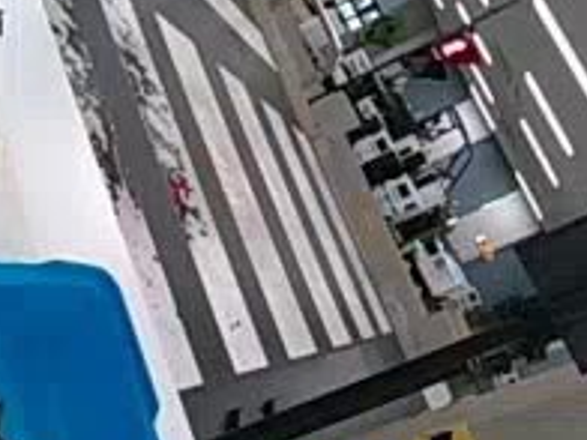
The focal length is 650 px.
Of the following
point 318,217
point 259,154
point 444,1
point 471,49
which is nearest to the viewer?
point 259,154

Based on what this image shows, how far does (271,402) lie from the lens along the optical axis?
2.933 meters

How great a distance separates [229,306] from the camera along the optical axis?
9.754ft

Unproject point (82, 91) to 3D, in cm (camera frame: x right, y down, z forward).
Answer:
(-84.2, -51.2, 251.7)

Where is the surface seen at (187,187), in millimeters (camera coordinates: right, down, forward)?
(-523, -160, 3143)

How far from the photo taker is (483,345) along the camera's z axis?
158.0cm

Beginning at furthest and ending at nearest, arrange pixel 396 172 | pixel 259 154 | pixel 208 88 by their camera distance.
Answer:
pixel 396 172
pixel 259 154
pixel 208 88

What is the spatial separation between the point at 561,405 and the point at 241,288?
5.058ft

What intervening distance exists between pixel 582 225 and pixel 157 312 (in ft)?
4.618

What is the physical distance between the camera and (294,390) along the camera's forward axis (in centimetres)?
327.0

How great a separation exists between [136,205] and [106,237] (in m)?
1.914

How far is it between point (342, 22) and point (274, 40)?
136.0cm

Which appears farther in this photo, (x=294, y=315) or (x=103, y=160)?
(x=294, y=315)

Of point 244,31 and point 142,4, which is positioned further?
point 244,31

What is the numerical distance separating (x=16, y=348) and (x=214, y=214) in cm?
284.1

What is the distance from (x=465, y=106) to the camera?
8822 millimetres

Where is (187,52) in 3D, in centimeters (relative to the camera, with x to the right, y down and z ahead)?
(-70.0, -109.6, 419.5)

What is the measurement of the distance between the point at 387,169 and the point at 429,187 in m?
0.632

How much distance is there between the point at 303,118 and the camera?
7.016 meters

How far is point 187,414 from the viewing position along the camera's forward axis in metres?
2.214

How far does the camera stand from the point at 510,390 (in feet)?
8.674

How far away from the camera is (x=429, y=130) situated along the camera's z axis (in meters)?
8.855

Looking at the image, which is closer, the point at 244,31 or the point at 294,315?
the point at 294,315
